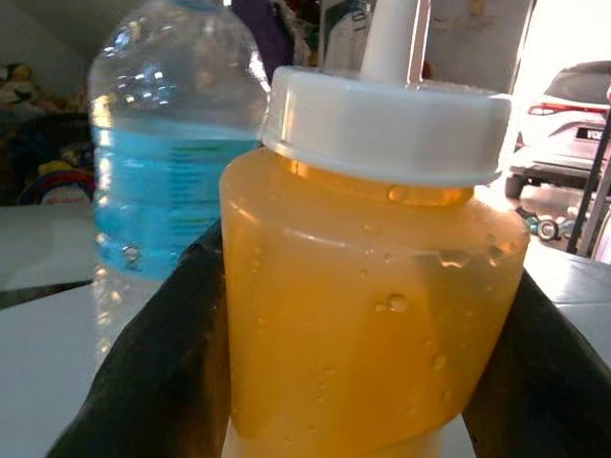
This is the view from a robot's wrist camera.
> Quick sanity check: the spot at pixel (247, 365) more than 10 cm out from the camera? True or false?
false
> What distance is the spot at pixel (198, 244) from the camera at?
7.4 cm
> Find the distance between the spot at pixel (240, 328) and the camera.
6.4 cm
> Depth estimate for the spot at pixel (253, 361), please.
6.5 cm
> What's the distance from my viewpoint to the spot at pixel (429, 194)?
6.0 cm
